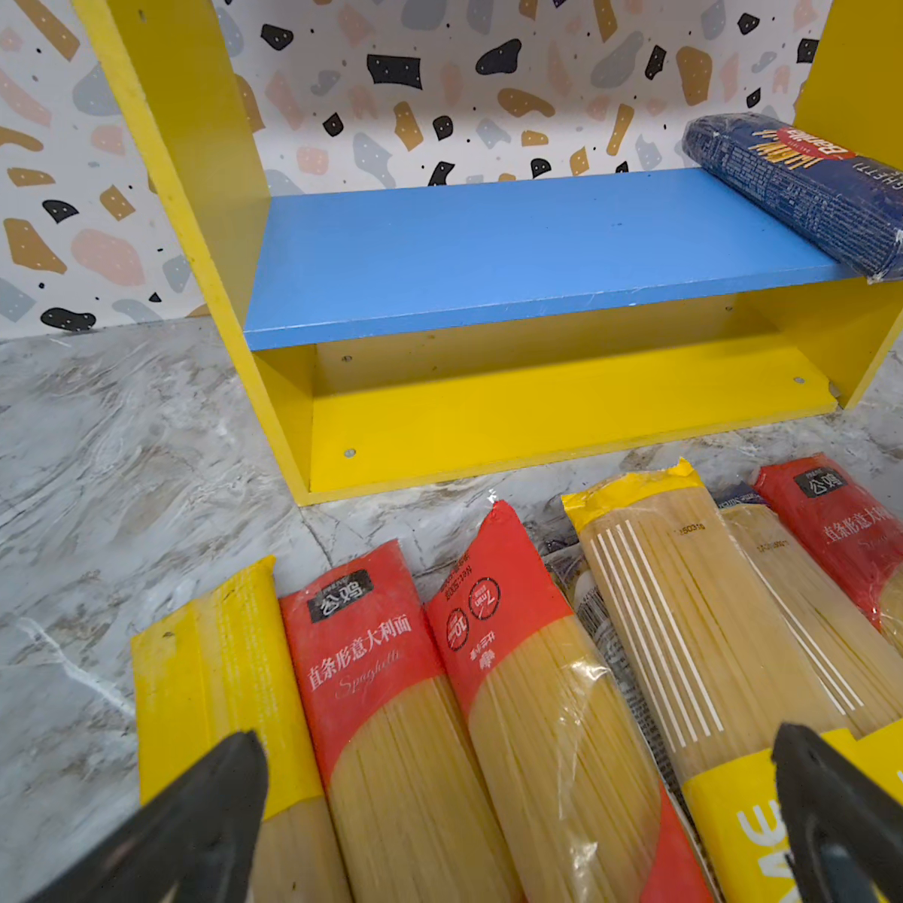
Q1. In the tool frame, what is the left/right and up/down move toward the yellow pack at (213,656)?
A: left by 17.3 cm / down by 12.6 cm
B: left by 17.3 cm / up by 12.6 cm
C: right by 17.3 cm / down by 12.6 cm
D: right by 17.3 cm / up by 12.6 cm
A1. A

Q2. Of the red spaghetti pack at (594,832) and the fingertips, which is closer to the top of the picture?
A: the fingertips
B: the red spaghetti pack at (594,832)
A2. A

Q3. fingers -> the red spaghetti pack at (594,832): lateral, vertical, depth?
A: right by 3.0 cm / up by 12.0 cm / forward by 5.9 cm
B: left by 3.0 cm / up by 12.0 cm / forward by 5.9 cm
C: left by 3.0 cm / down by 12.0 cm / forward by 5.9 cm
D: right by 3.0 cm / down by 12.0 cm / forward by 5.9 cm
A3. D

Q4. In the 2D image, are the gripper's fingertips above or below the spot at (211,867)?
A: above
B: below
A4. A

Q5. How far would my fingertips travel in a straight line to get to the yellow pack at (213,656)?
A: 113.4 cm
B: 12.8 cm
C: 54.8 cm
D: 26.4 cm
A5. D

